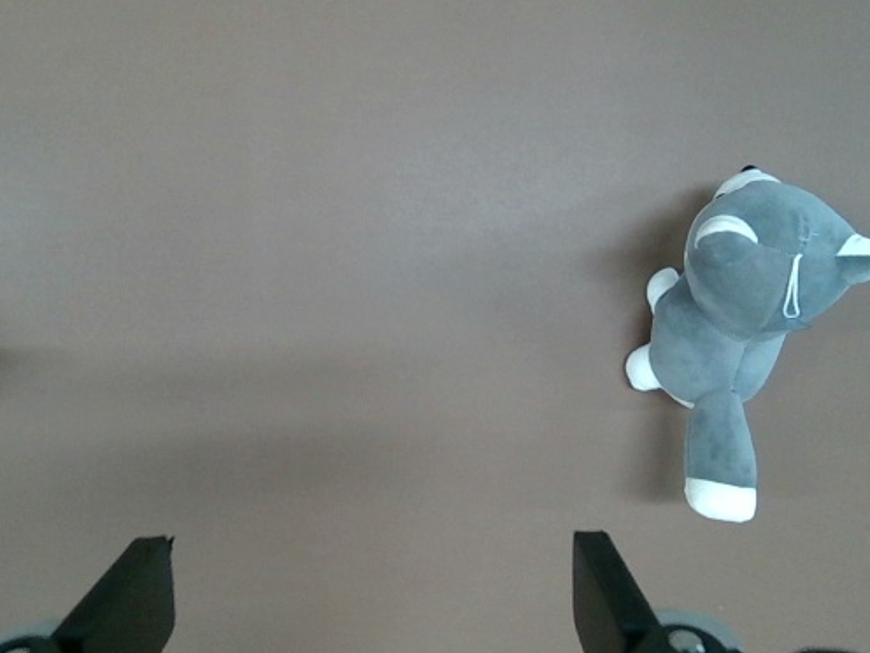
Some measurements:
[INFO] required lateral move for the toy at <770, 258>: right
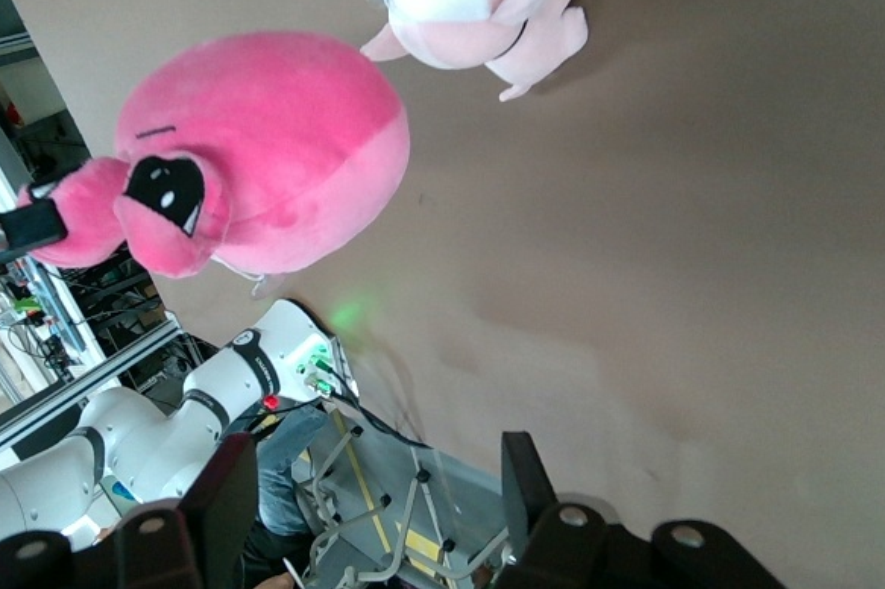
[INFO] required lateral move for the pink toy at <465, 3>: right
